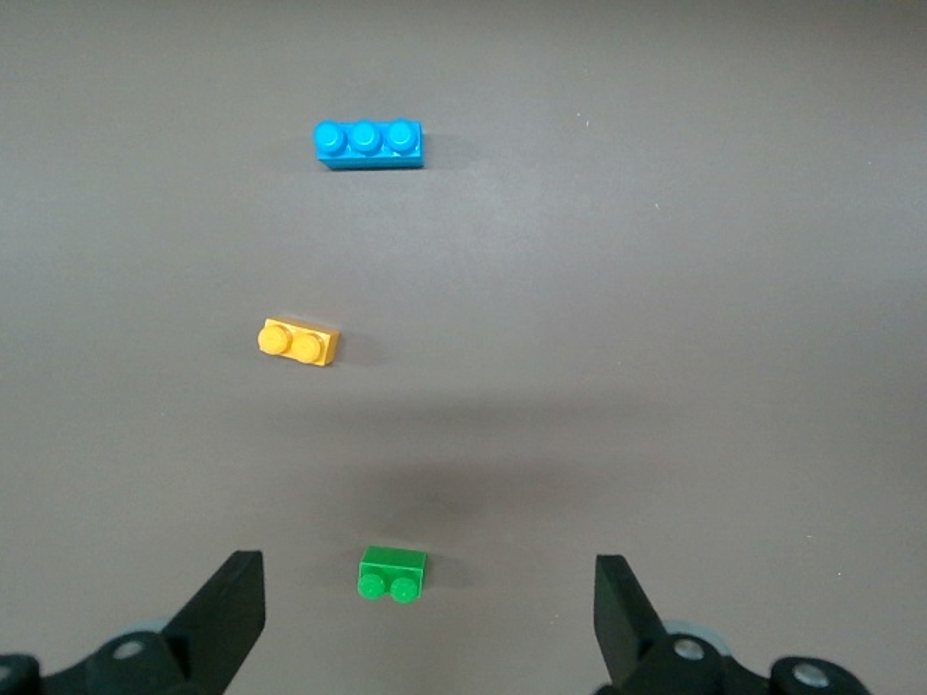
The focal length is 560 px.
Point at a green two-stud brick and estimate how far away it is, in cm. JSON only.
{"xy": [393, 574], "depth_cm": 54.7}
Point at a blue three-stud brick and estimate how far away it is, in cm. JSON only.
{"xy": [370, 142], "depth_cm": 49.0}
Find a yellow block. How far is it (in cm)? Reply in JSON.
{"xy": [297, 342], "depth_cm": 51.4}
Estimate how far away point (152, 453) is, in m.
0.57
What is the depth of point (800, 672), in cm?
9.7
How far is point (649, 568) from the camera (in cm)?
58.8
